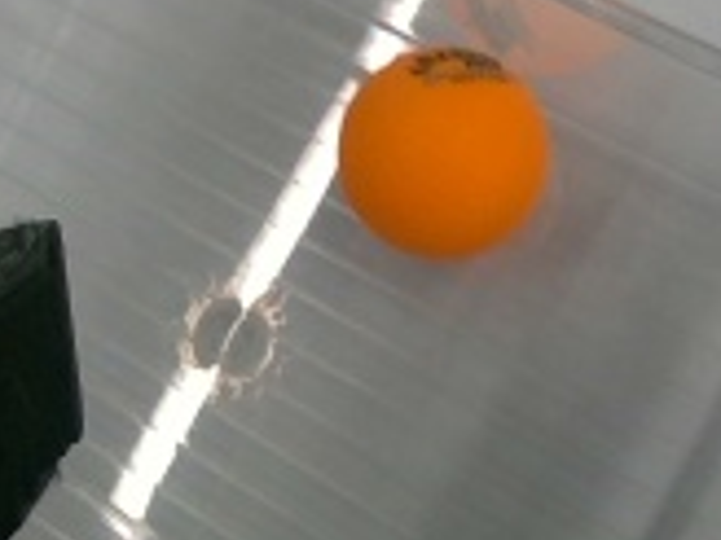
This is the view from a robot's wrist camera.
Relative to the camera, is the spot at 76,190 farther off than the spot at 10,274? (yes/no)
Yes
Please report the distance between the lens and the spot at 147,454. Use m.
0.223 m
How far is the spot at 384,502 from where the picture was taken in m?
0.208 m
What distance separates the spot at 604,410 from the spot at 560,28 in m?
0.083 m
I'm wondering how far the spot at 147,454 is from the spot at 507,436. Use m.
0.081 m
